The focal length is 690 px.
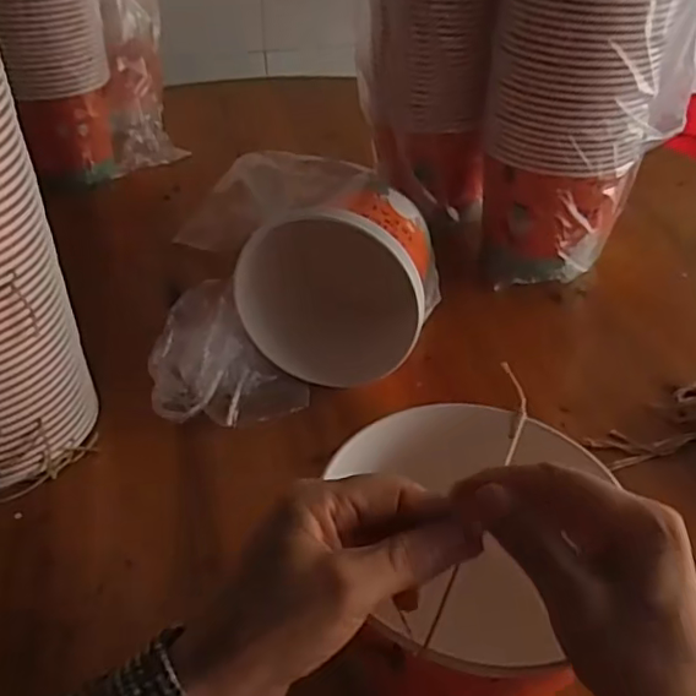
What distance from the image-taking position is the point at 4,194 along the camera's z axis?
1.516 ft

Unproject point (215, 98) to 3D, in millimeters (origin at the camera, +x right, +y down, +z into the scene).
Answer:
(-231, -433, 1197)

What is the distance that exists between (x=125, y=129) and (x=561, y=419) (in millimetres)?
729

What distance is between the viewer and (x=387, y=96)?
0.769m

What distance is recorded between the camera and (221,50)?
1.411m

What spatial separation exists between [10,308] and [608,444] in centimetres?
47.3

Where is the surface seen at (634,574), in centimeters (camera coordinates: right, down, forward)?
(10.4, 8.2, 25.0)

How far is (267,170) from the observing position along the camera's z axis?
33.07 inches

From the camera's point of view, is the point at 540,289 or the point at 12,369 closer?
the point at 12,369

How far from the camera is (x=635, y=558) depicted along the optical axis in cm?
25.2

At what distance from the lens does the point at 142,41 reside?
3.074 ft

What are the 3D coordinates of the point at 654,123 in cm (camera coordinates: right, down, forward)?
(31.5, -23.0, 70.6)

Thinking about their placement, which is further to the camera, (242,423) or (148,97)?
(148,97)

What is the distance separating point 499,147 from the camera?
2.356ft

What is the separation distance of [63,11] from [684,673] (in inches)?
36.08

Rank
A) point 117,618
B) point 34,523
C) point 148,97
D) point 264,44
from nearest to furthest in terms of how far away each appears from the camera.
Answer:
point 117,618
point 34,523
point 148,97
point 264,44

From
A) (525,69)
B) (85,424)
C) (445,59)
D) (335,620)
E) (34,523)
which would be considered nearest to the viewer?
(335,620)

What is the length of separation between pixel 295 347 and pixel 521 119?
0.317 m

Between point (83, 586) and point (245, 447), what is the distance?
159 mm

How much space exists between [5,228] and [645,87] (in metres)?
0.558

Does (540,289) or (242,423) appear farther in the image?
(540,289)

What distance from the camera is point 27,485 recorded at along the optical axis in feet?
1.786

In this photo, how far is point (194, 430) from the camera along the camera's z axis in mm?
584
